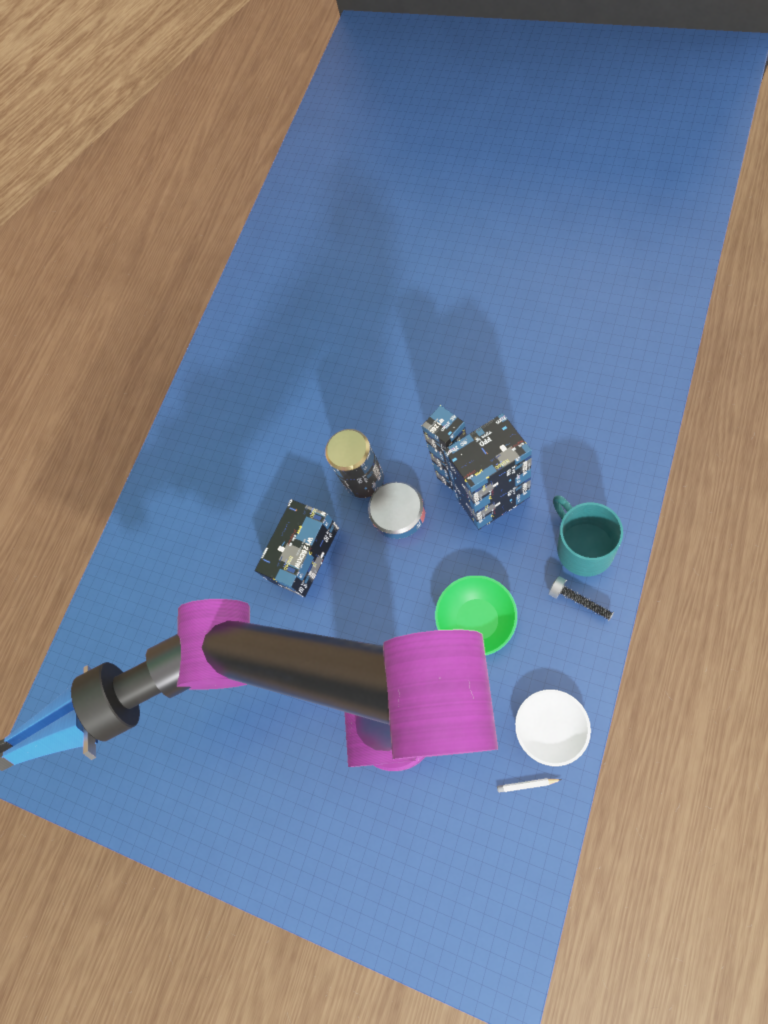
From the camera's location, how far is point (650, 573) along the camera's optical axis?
1675 mm

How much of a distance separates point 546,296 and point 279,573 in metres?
0.640

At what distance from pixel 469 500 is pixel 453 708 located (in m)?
0.475

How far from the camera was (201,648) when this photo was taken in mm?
770

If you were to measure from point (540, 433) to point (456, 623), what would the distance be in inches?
12.87

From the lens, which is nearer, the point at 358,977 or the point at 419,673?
the point at 419,673

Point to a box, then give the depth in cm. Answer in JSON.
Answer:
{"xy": [297, 548], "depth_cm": 101.7}

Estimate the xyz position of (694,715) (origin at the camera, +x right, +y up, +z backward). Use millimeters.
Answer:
(697, -457, -1555)

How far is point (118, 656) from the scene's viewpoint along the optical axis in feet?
3.581

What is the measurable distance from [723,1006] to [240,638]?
134.7 centimetres

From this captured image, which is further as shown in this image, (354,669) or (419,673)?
(354,669)

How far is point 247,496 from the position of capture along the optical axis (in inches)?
45.01

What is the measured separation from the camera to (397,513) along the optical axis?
1047mm

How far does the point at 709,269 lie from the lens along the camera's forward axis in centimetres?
112.5

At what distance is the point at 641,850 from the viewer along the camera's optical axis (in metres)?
1.488

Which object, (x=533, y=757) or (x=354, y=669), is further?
(x=533, y=757)

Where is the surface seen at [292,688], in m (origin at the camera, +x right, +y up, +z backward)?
(-0.087, -0.167, -0.656)

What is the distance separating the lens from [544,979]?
0.847 meters
